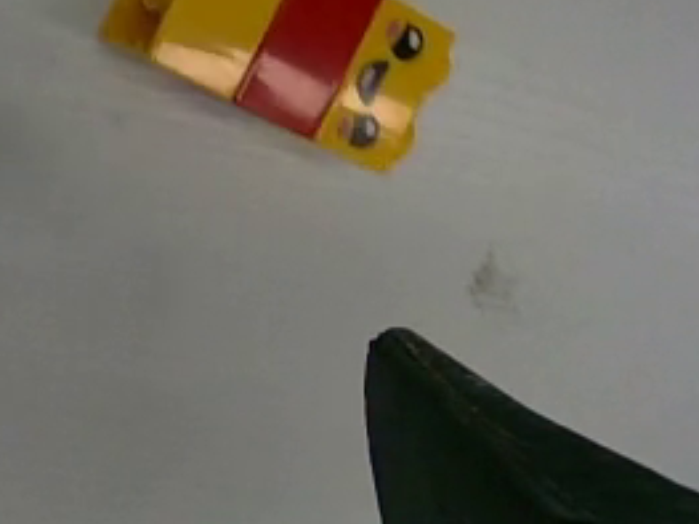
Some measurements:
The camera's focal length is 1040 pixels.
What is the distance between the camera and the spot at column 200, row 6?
18.2 cm
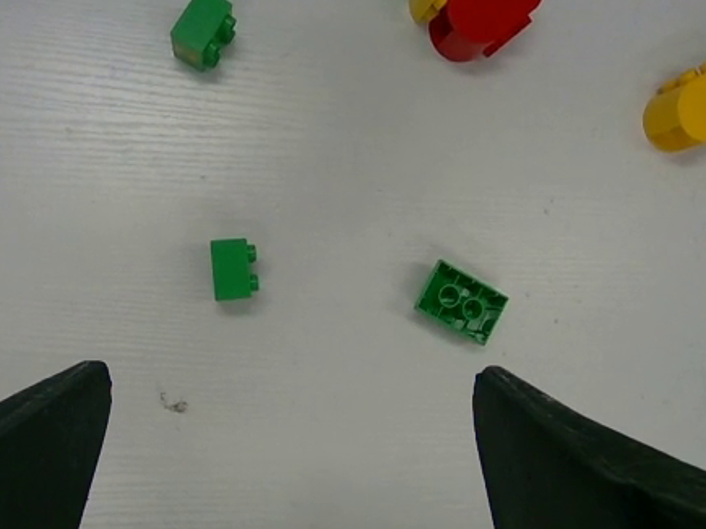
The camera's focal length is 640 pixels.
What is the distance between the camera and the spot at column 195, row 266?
35.1 cm
